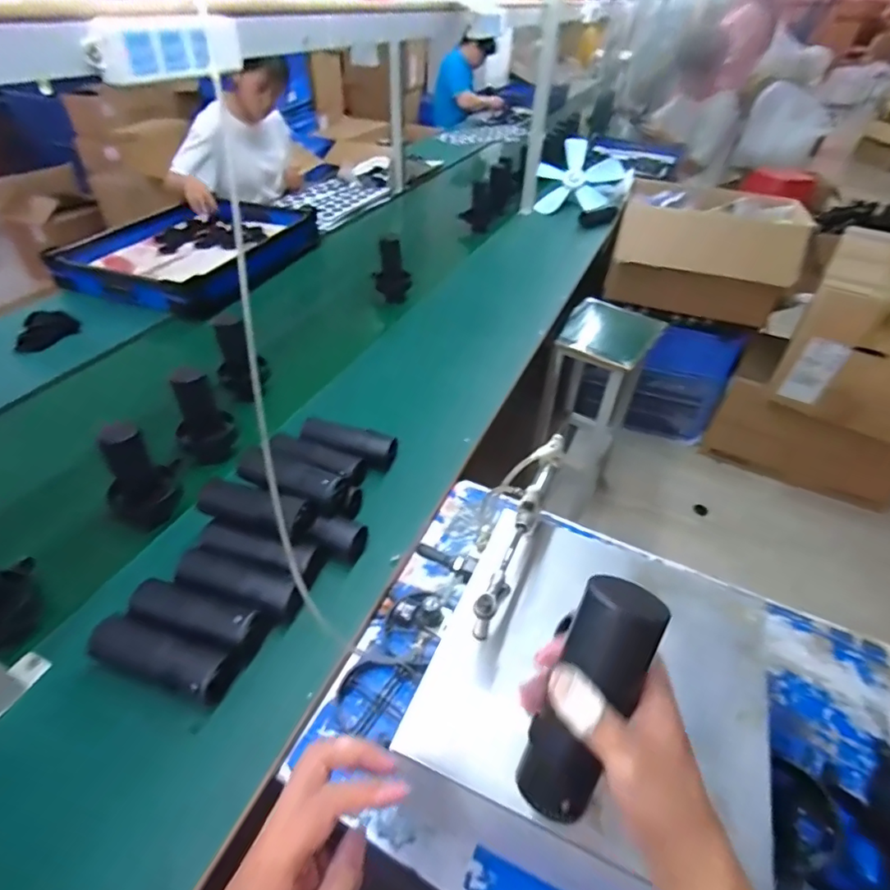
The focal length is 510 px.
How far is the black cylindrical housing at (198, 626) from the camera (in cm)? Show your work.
Opposite edges: (135, 590), (260, 647)
True span ≈ 17.1 cm
Span in the image = sqrt((260 - 135)^2 + (647 - 590)^2) = 137 px
Depth = focal length * true span / span in the image = 510 * 17.1 / 137 = 63.7 cm
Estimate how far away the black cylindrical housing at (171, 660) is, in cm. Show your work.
Opposite edges: (92, 632), (231, 684)
True span ≈ 17.5 cm
Span in the image = sqrt((231 - 92)^2 + (684 - 632)^2) = 148 px
Depth = focal length * true span / span in the image = 510 * 17.5 / 148 = 60.3 cm
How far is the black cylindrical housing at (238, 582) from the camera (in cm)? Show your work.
Opposite edges: (181, 560), (299, 608)
True span ≈ 16.7 cm
Span in the image = sqrt((299 - 181)^2 + (608 - 560)^2) = 127 px
Depth = focal length * true span / span in the image = 510 * 16.7 / 127 = 67.1 cm
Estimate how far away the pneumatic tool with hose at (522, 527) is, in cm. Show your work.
Opposite edges: (554, 433), (474, 637)
True span ≈ 23.1 cm
Span in the image = sqrt((554 - 474)^2 + (637 - 433)^2) = 219 px
Depth = focal length * true span / span in the image = 510 * 23.1 / 219 = 53.8 cm
